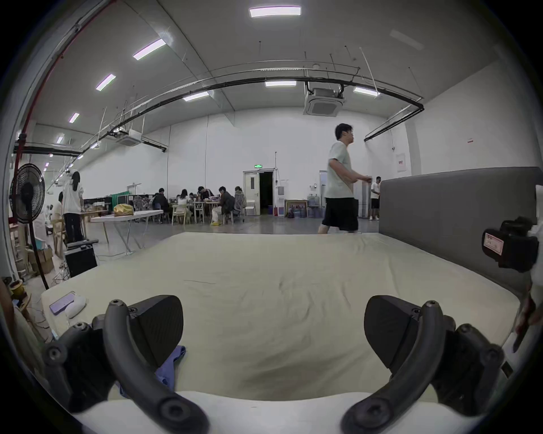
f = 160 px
### Distance of pixel (x=234, y=114) from the lens? Answer in centimetres. A rough figure will do.
670 centimeters

### How far into the scene is pixel (x=254, y=355), counting from the camera? Answer in centimetres. A rough figure will do.
26 centimeters

### I'm trying to figure out if pixel (x=144, y=146) or pixel (x=402, y=168) is closer to the camera. Which?
pixel (x=402, y=168)

### Estimate the camera's range to pixel (x=362, y=234). Answer in centimetres. A rough figure will do.
133 centimeters

### How long would a straight line from pixel (x=362, y=234) to pixel (x=402, y=168) be? Answer in centimetres. A rough figure will do.
764 centimeters

### Measure the straight-line distance from pixel (x=234, y=114) to pixel (x=144, y=146). Answer in centimetres. A rough figure will do.
611 centimeters

### How much distance lies between pixel (x=366, y=167) and pixel (x=406, y=243), point to point? Answer in centimetres. A rough figure will do.
736 centimeters

